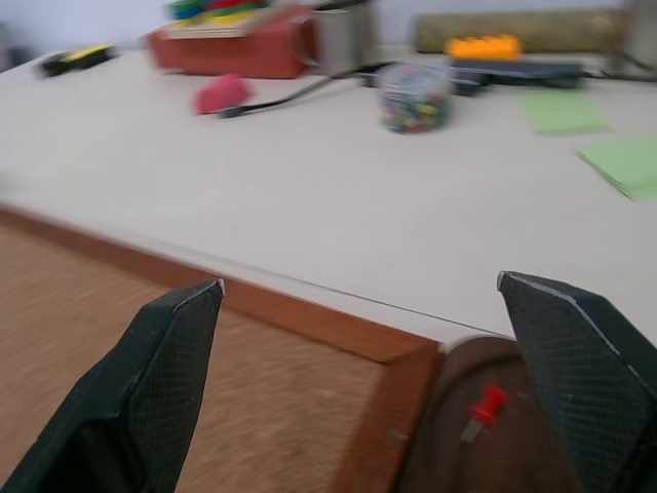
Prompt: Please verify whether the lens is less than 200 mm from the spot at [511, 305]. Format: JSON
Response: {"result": true}

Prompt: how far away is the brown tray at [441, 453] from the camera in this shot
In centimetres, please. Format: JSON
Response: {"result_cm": 14.2}

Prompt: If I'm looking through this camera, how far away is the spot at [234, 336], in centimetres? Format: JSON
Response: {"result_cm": 19.1}

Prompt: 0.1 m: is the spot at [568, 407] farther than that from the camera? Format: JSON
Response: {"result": false}

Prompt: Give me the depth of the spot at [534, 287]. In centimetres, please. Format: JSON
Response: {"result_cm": 8.5}

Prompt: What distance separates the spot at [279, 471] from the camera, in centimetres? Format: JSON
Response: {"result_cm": 14.2}

